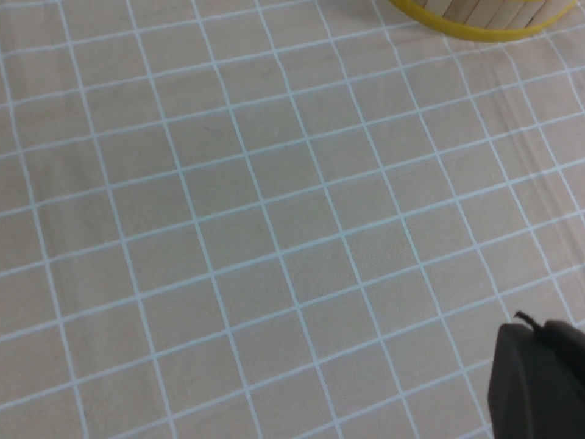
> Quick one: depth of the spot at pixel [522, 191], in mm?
446 mm
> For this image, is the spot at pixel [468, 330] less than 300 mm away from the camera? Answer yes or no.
no
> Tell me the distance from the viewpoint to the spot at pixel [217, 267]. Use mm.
385 mm
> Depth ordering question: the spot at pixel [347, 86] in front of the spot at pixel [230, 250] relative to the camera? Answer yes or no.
no
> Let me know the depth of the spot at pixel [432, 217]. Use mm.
424 mm
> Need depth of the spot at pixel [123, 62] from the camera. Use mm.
426 mm
